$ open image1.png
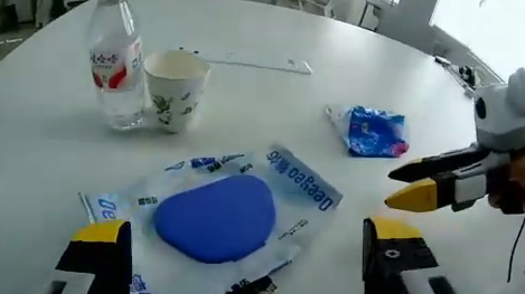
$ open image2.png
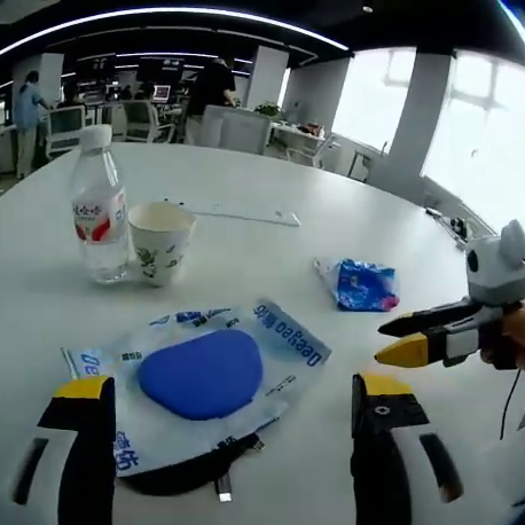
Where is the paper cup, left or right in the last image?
Left
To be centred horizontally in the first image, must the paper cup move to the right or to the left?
Right
